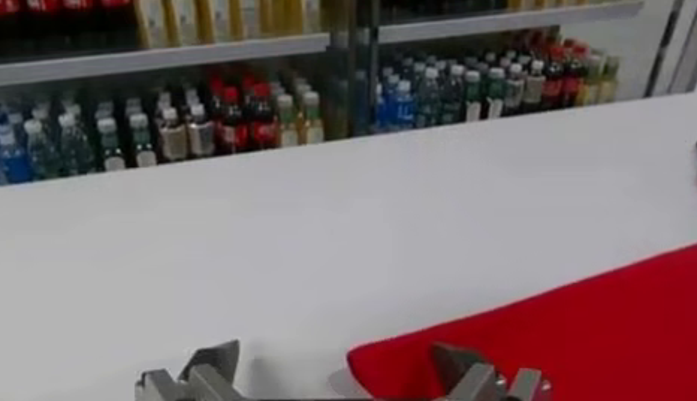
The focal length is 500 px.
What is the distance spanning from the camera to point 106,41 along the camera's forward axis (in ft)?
3.447

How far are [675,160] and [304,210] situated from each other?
0.323 m

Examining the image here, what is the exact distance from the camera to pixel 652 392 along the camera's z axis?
0.744ft

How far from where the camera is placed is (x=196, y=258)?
0.307 m

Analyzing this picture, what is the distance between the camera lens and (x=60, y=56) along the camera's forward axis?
997mm

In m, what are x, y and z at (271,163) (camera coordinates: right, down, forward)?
(-0.067, -0.031, 0.423)

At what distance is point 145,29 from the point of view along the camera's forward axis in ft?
3.488

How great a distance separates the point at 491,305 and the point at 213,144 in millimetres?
1057

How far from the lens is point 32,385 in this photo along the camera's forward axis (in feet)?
0.711

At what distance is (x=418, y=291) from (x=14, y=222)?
0.942 feet

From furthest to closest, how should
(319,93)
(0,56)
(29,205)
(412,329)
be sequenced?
(319,93), (0,56), (29,205), (412,329)

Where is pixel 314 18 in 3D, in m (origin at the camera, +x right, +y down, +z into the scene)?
(-0.083, -0.429, 1.200)

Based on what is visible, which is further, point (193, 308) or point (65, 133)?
point (65, 133)

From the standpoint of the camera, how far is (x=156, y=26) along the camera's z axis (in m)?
1.068

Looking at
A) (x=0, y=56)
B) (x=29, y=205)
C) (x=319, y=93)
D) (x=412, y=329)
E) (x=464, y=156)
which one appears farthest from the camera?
(x=319, y=93)

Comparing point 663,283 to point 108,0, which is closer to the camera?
point 663,283

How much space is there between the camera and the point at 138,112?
1168 mm

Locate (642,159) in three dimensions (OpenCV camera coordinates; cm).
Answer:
(25.0, -3.4, 44.8)

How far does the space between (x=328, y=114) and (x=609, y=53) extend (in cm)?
98.0

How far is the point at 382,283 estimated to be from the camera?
294 millimetres

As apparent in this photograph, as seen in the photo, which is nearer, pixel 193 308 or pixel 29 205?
pixel 193 308

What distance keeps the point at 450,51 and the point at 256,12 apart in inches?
28.23

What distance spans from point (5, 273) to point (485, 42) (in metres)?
1.621
